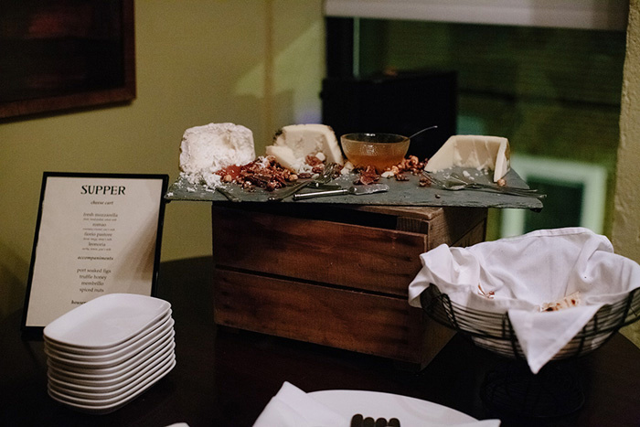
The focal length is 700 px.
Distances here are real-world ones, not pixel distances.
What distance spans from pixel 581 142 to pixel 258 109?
4.15 feet

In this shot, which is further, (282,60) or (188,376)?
(282,60)

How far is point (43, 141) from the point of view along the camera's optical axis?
1.87 metres

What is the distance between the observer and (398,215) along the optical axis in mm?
1276

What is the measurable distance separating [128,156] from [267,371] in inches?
43.1

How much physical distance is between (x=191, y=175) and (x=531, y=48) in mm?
1824

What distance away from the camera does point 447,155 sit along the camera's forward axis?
156 centimetres

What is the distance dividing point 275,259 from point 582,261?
0.58 metres

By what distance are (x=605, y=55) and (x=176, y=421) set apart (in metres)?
2.14

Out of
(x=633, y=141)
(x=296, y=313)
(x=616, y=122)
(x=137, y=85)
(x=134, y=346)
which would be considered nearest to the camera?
(x=134, y=346)

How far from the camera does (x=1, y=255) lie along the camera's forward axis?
1804 millimetres

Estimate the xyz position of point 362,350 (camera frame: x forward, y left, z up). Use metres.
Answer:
(1.35, -0.08, -0.27)

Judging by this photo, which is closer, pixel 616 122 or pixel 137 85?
pixel 137 85

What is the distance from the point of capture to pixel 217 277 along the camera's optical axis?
4.76ft

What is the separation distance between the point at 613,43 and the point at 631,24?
86cm

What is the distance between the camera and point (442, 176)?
58.7 inches

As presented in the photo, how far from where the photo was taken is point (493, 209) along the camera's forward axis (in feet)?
9.92

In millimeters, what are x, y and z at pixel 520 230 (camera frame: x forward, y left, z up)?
(2965, -854, -74)

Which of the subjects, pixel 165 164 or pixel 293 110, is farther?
pixel 293 110

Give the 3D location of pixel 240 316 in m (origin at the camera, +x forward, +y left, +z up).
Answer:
(1.45, 0.17, -0.21)

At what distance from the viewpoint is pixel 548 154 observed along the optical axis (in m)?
2.82

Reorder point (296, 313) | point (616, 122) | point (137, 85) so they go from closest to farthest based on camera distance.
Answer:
point (296, 313)
point (137, 85)
point (616, 122)

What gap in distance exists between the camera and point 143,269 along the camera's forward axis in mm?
1482
